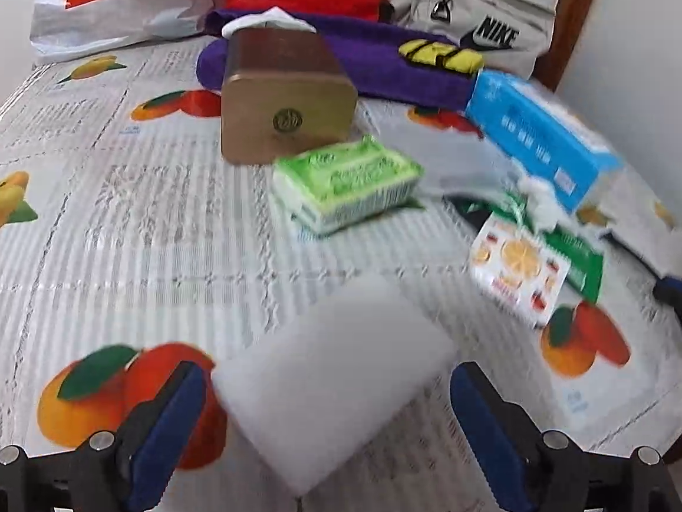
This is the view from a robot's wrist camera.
If pixel size alone were used to judge real size, would that method overestimate or underestimate the green tissue pack relative to the white sponge block at x=334, y=367?
1: underestimate 2: overestimate
-> 1
With fake shallow focus locked on the nearest part of the scene, which of the green tissue pack or the white sponge block at x=334, y=367 would look crisper?
1: the white sponge block 2: the green tissue pack
-> 1
Which is safer from a crop that removes the top part of the photo, the white sponge block at x=334, y=367 or the green tissue pack?
1: the green tissue pack 2: the white sponge block
-> 2
